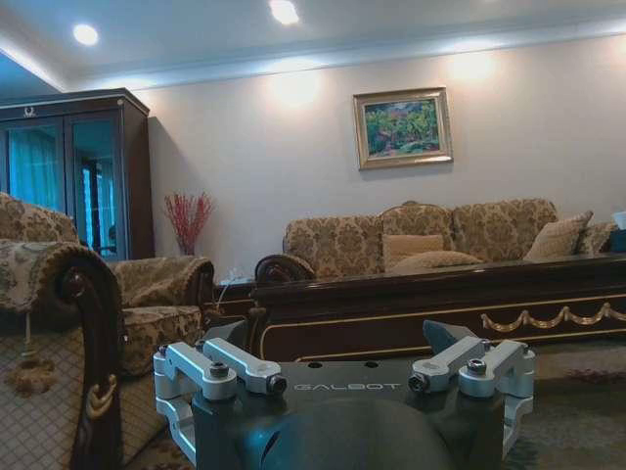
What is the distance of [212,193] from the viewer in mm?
3357

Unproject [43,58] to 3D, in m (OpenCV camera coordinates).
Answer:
(-2.257, -1.513, 3.187)

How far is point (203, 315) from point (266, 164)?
6.010 ft

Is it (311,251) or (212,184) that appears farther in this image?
(212,184)

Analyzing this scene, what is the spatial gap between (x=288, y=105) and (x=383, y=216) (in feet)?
4.327

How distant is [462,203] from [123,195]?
8.965 ft

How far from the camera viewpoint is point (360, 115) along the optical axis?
11.027 feet

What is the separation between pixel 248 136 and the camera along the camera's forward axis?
3.393 m

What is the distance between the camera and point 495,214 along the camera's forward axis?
291.7 centimetres

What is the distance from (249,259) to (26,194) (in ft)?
5.997

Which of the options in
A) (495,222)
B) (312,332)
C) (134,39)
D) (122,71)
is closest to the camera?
(312,332)

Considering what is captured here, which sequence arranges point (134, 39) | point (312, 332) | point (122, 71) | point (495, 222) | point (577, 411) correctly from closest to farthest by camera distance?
1. point (312, 332)
2. point (577, 411)
3. point (495, 222)
4. point (134, 39)
5. point (122, 71)

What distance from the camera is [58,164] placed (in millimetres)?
3025

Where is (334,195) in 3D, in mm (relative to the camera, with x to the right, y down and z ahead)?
(163, -383, 3314)

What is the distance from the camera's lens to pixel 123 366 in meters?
1.129

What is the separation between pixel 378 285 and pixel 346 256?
1.883 metres

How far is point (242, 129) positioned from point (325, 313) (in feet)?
8.856

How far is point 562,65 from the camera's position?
3319 mm

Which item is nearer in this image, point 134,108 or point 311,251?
point 311,251

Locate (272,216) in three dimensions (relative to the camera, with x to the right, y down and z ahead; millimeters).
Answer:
(-363, -200, 3314)

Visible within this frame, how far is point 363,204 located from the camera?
10.818 ft

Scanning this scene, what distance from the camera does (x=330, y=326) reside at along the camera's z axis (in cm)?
106.6
